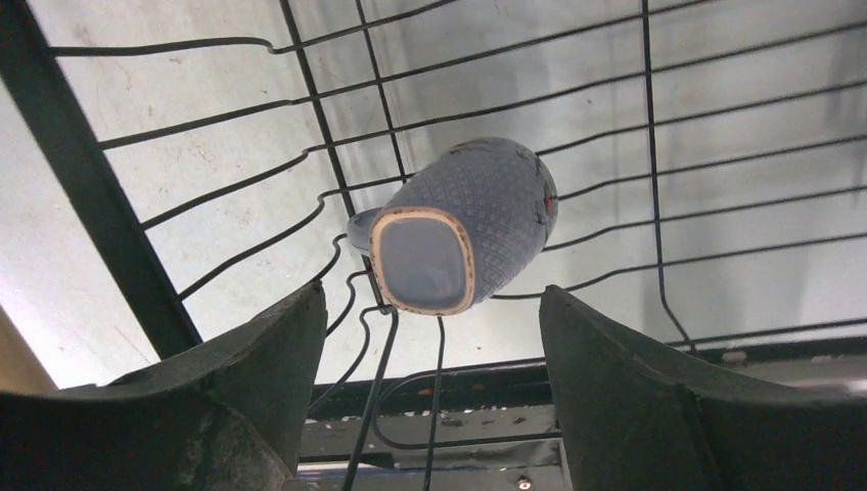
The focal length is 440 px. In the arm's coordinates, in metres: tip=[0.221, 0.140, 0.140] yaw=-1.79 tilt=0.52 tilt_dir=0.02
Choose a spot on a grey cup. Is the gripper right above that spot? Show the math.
Grey cup: at (456, 234)
Spot straight below the gripper: (436, 282)
Offset right in the image ~ 0.007 m
Offset up in the image ~ 0.019 m
Image right, in the arm's axes = (cos(yaw), sin(yaw)) = (cos(-1.79), sin(-1.79)) = (-0.217, -0.976)
Image up, in the arm's axes = (-sin(yaw), cos(yaw)) = (0.976, -0.217)
Move = offset right * image right + offset up * image up = 0.007 * (-0.217, -0.976) + 0.019 * (0.976, -0.217) = (0.017, -0.011) m
Target = tip + move = (0.221, 0.140) + (0.017, -0.011) = (0.238, 0.129) m
Distance to move = sqrt(0.017**2 + (-0.011)**2) = 0.02025 m
Lined up (within 0.02 m)? 0.02025 >= 0.02, so no
